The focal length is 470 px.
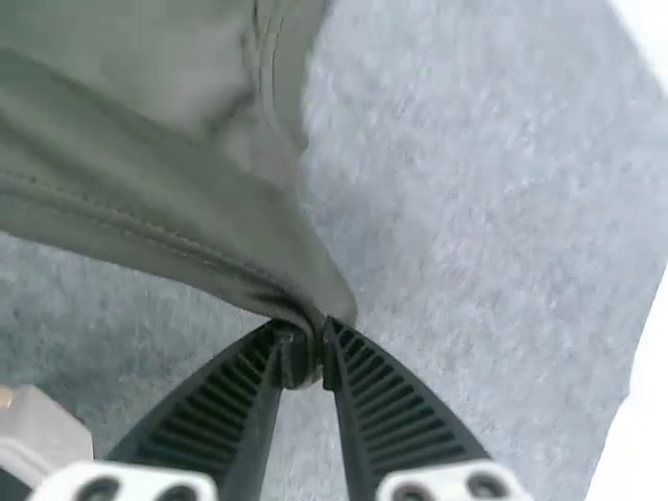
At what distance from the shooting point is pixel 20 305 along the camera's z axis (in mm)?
230

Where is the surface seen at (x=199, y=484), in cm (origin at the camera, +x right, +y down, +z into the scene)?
(-2.2, 3.5, 7.2)

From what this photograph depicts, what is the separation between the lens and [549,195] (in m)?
0.420

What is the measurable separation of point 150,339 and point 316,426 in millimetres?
124

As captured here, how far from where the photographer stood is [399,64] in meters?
0.334

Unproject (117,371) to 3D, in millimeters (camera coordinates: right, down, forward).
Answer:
(-121, 64, 253)

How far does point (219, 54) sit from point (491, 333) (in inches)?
11.49

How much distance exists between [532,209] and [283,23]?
25.9 centimetres

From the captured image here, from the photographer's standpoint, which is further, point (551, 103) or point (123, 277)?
point (551, 103)

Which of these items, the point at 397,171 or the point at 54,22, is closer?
the point at 54,22

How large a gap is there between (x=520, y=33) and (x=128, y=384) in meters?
0.389

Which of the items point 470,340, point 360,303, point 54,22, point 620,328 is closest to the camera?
point 54,22

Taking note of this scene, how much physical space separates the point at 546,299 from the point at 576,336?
0.193 feet

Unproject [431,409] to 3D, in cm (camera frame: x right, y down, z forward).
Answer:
(1.8, 3.2, 9.5)

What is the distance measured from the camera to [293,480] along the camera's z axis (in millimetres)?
308

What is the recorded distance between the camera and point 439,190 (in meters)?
0.359

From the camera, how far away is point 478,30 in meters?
0.369

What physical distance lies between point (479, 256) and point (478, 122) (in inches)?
4.19

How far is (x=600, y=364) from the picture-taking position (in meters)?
0.469

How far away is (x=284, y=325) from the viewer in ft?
0.418

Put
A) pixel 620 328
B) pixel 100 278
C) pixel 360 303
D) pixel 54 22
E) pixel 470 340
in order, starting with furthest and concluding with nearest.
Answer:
pixel 620 328
pixel 470 340
pixel 360 303
pixel 100 278
pixel 54 22

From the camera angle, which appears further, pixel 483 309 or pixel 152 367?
pixel 483 309

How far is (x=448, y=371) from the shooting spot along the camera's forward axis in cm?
37.1
